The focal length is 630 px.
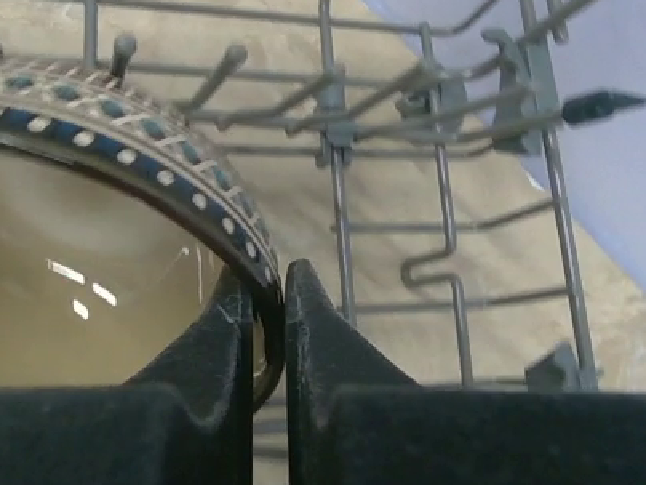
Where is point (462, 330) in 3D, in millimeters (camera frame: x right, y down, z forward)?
(56, 35, 260)

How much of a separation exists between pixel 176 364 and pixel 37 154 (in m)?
0.039

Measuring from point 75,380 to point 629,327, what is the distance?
26.2 cm

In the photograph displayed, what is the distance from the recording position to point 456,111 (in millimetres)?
246

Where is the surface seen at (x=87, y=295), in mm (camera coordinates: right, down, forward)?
(-64, 14, 167)

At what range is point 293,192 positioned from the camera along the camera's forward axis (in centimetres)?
26.6

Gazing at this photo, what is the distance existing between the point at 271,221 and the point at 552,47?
0.138 metres

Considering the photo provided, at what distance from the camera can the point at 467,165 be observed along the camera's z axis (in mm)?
302

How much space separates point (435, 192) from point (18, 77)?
0.219m

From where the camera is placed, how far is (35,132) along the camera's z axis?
9.2cm

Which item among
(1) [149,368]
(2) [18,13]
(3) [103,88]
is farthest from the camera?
(2) [18,13]

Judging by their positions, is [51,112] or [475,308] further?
[475,308]

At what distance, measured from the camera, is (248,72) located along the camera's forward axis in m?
0.268

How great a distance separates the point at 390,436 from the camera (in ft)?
0.110

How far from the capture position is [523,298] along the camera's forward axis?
0.958 feet

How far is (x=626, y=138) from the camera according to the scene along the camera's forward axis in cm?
27.5

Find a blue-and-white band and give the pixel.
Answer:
(85, 138)

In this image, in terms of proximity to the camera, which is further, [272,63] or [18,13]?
[272,63]
